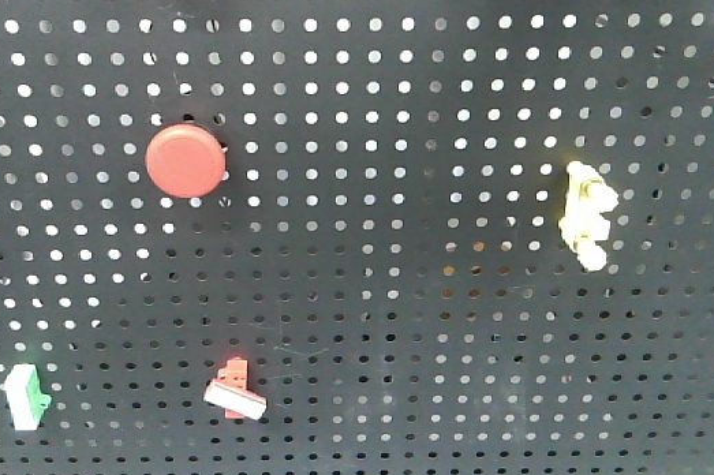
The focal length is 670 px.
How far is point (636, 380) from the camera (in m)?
0.427
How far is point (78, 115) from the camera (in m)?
0.342
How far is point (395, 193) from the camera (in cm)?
36.5
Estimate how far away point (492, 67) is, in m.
0.339
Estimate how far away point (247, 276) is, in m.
0.387
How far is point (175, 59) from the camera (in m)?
0.331
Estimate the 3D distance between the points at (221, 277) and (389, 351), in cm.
11.3
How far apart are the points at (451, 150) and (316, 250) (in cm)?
9.4
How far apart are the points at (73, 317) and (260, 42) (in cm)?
19.7
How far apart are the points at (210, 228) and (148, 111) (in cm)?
7.3
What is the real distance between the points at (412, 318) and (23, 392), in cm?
23.5
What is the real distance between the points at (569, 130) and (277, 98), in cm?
15.6
